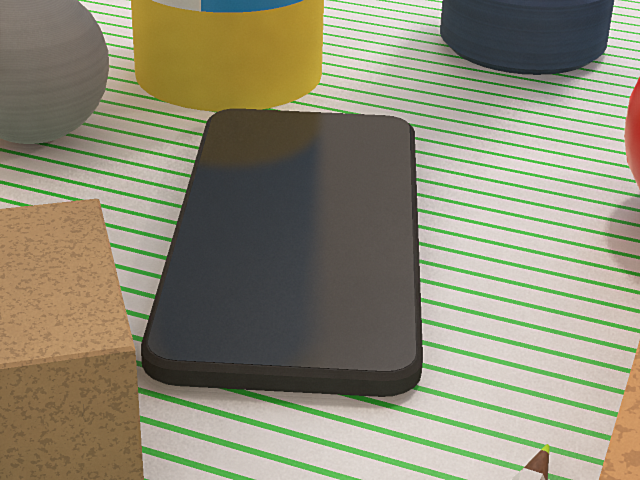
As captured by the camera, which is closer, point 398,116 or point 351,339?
point 351,339

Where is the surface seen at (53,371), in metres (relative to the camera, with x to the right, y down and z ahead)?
(-0.058, 0.029, 0.264)

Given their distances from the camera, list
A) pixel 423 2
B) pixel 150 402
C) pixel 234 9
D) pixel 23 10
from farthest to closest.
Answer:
pixel 423 2 > pixel 234 9 > pixel 23 10 > pixel 150 402

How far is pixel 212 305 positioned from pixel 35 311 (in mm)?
71

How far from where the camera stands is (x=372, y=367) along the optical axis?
316mm

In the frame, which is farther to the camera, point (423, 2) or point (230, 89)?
point (423, 2)

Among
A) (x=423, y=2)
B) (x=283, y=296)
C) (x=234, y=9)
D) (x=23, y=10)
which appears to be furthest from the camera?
(x=423, y=2)

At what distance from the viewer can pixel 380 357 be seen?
32.0 cm

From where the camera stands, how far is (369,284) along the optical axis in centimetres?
34.9

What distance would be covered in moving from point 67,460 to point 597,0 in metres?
0.308

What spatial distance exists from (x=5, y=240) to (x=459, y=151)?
191mm

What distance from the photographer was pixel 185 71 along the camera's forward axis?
456 mm

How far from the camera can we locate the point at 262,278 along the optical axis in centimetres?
35.1

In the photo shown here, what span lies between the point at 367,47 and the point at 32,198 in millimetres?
179

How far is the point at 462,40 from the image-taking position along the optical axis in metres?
0.504

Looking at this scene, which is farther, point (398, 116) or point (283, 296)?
point (398, 116)

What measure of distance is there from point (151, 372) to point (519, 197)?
154 mm

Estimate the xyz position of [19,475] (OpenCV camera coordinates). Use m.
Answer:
(-0.069, 0.054, 0.276)

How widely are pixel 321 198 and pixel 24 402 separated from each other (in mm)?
150

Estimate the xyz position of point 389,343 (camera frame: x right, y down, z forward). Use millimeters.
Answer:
(19, 28, 325)

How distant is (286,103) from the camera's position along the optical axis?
1.542 feet

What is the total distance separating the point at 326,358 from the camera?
1.046 feet

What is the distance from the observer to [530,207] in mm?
406
